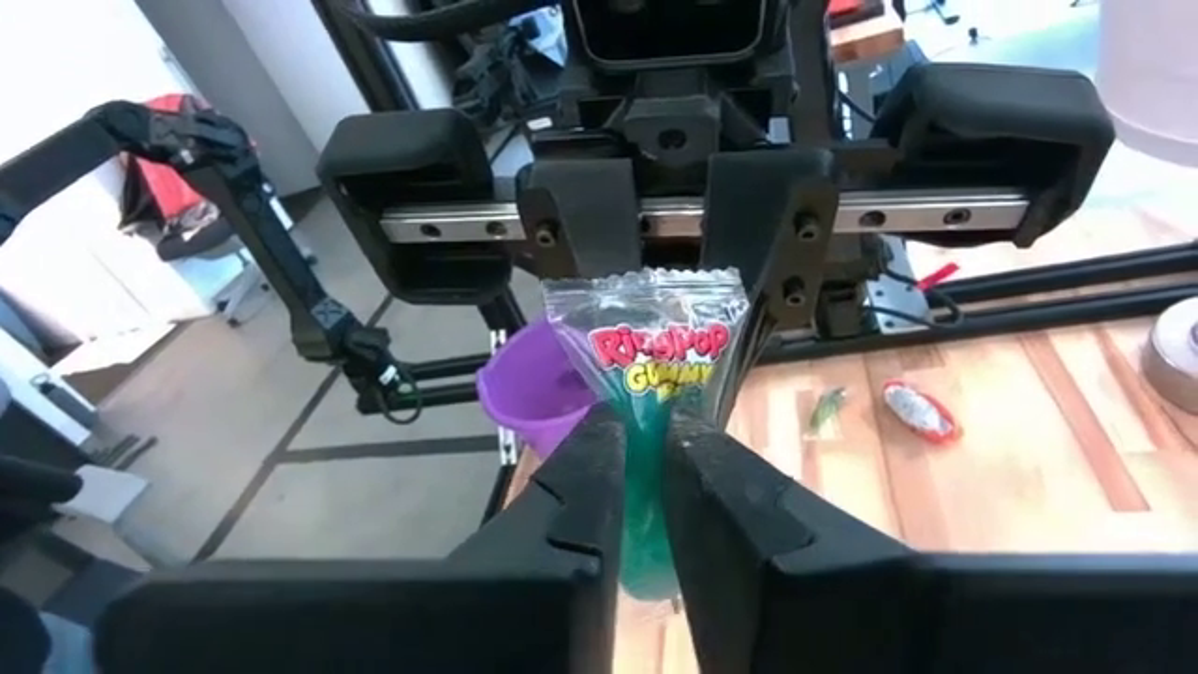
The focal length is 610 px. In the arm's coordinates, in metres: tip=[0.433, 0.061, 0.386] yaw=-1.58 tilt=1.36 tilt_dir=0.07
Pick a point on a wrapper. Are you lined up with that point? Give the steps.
Wrapper: at (646, 324)
Where the gripper would land if lowered vertically: below the image
Offset right in the image ≈ 0.003 m
Offset up in the image ≈ 0.017 m
Image right, in the arm's axes = (cos(yaw), sin(yaw)) = (cos(-1.58), sin(-1.58)) = (-0.009, -1.000)
Image up, in the arm's axes = (-sin(yaw), cos(yaw)) = (1.000, -0.009)
Move = offset right × image right + offset up × image up = 0.003 × (-0.009, -1.000) + 0.017 × (1.000, -0.009) = (0.017, -0.003) m
Target = tip + move = (0.433, 0.061) + (0.017, -0.003) = (0.450, 0.058) m
Length of the move = √(0.017² + (-0.003)²) = 0.017 m
Lined up (within 0.02 m)? 0.017 < 0.02, so yes
